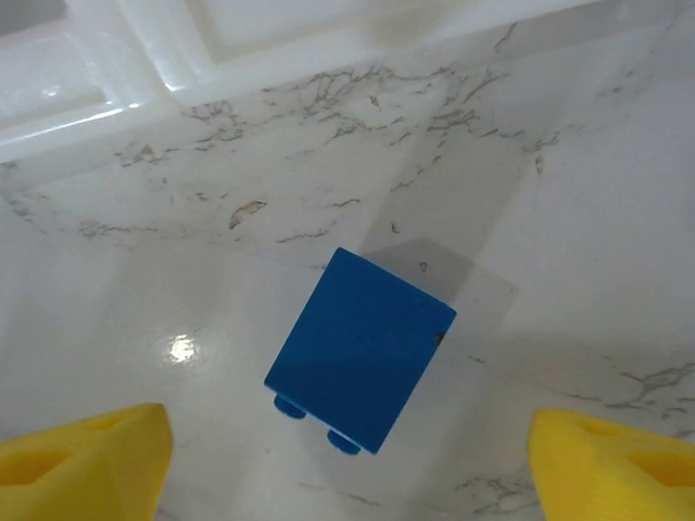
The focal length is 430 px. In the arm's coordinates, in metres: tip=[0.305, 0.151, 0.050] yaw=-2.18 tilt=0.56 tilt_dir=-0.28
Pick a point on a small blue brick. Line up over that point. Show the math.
Small blue brick: at (361, 350)
Spot straight below the gripper: (358, 416)
Gap right in the picture ≈ 0.001 m
Gap up in the picture ≈ 0.016 m
Picture right, in the arm's axes = (cos(yaw), sin(yaw)) = (cos(-2.18), sin(-2.18)) = (-0.572, -0.820)
Picture up, in the arm's axes = (-sin(yaw), cos(yaw)) = (0.820, -0.572)
Move = gap right * picture right + gap up * picture up = 0.001 * (-0.572, -0.820) + 0.016 * (0.820, -0.572) = (0.013, -0.010) m
New position = tip + move = (0.305, 0.151) + (0.013, -0.010) = (0.318, 0.141) m
Distance to move = sqrt(0.013^2 + (-0.010)^2) = 0.016 m
Lined up already (within 0.02 m)? 0.016 < 0.02, so yes
